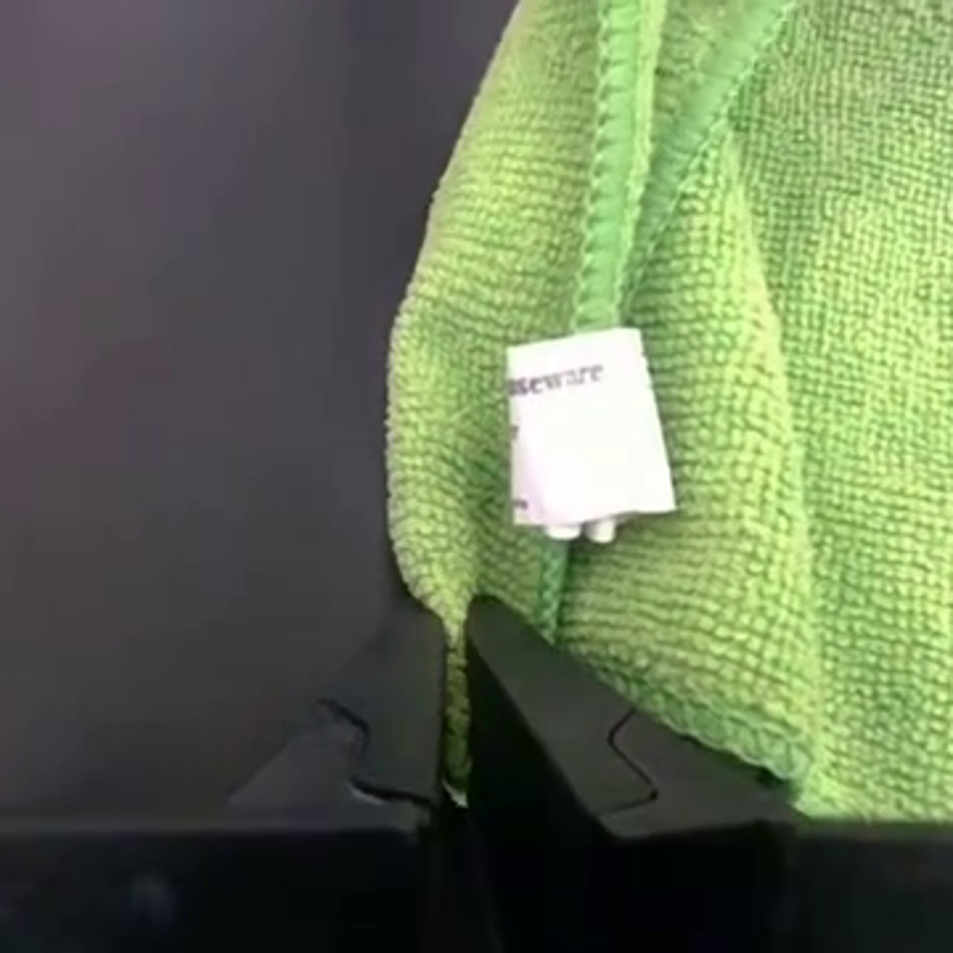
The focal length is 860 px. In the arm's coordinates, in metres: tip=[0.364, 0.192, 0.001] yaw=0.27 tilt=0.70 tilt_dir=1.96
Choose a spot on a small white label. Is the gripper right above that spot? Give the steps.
Small white label: at (586, 438)
Spot straight below the gripper: (460, 631)
Gap right in the image ≈ 0.016 m
Gap up in the image ≈ 0.019 m
Image right, in the arm's axes = (cos(yaw), sin(yaw)) = (cos(0.27), sin(0.27)) = (0.964, 0.267)
Image up, in the arm's axes = (-sin(yaw), cos(yaw)) = (-0.267, 0.964)
Move = gap right × image right + gap up × image up = 0.016 × (0.964, 0.267) + 0.019 × (-0.267, 0.964) = (0.010, 0.023) m
New position = tip + move = (0.364, 0.192) + (0.010, 0.023) = (0.374, 0.215) m
Length of the move = √(0.010² + 0.023²) = 0.025 m
Lined up (within 0.02 m)? 0.025 ≥ 0.02, so no
